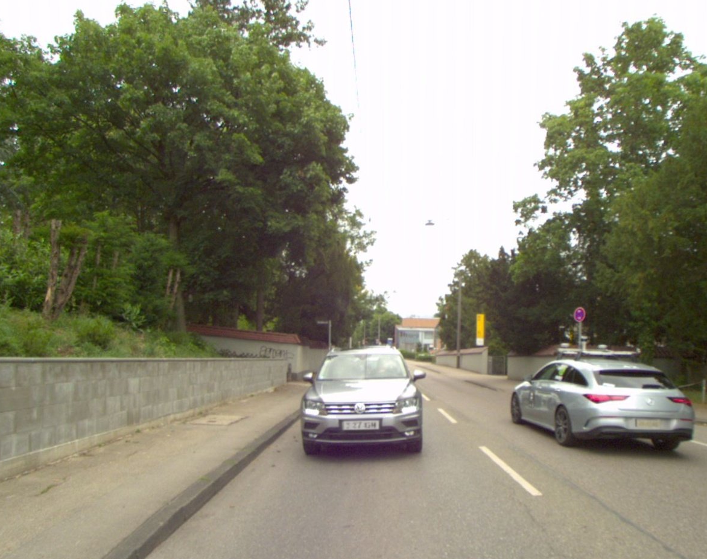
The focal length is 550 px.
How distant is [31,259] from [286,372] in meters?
12.8

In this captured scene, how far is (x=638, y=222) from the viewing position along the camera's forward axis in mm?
16178

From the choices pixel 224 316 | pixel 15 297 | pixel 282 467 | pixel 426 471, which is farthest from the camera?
pixel 224 316

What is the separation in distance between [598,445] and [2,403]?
281 inches

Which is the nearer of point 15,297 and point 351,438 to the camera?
point 351,438

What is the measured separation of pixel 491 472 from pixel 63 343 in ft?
27.5

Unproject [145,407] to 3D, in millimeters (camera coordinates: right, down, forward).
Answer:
(-3510, 2194, 9233)

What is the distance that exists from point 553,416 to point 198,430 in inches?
256

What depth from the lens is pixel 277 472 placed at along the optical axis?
758cm

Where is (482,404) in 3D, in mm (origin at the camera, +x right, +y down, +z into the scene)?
(4206, 4042, 17224)

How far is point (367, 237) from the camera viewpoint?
137ft

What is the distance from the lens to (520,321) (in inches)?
1171

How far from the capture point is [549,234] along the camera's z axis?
85.7 feet

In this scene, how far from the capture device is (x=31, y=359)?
8297 millimetres

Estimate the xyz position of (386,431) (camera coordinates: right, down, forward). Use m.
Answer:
(0.47, 2.10, 7.31)

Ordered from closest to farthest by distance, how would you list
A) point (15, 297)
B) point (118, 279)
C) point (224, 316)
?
point (15, 297), point (118, 279), point (224, 316)

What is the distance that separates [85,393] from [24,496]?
1940 mm

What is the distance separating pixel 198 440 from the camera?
358 inches

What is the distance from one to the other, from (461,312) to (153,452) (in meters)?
48.4

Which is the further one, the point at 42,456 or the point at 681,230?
the point at 681,230

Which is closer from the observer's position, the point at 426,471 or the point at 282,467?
the point at 426,471

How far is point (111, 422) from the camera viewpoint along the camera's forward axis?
7.96 metres

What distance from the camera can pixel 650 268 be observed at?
16.0m
